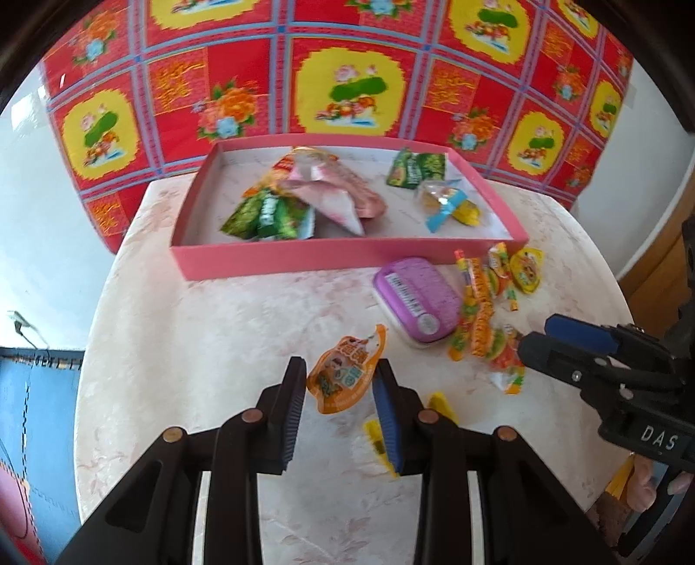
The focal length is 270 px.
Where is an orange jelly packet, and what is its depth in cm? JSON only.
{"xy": [343, 374], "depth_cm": 11.0}
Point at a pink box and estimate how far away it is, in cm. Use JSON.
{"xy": [348, 261], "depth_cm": 17.6}
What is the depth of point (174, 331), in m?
0.142
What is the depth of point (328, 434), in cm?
12.1
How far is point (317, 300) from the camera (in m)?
0.166
